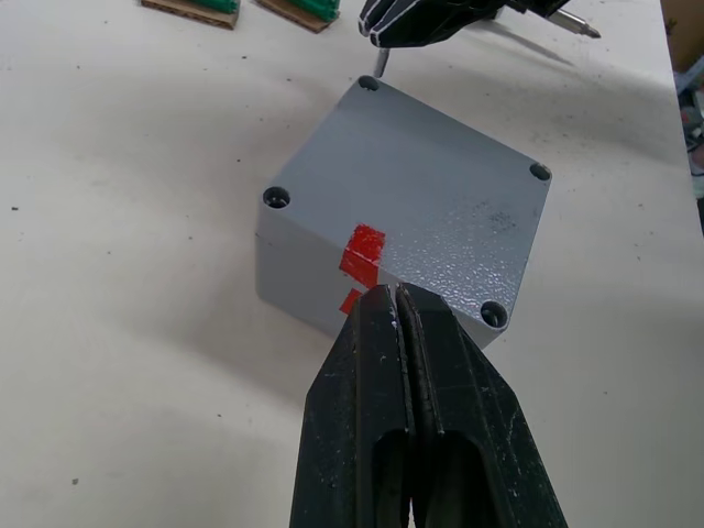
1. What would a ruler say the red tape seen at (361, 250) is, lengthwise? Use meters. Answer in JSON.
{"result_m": 0.015}
